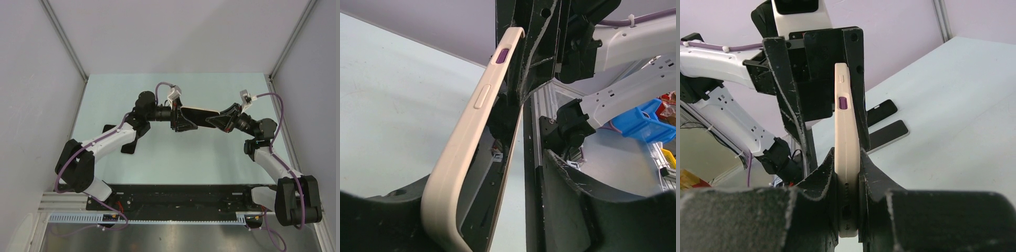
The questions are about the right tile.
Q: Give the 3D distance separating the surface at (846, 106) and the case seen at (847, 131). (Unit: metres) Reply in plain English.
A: About 0.022 m.
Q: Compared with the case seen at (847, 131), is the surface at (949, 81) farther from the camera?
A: Yes
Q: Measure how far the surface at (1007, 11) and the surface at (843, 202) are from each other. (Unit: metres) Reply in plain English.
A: Around 0.732 m.
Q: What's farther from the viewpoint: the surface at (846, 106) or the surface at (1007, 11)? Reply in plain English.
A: The surface at (1007, 11) is the more distant one.
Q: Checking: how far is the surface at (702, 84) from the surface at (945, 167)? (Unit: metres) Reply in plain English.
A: Roughly 0.545 m.
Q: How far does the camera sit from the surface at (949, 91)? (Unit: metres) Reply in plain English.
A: 0.598 m.
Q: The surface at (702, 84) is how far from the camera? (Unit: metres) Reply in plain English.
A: About 0.438 m.
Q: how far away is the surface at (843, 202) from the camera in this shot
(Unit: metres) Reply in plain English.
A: About 0.097 m from the camera.
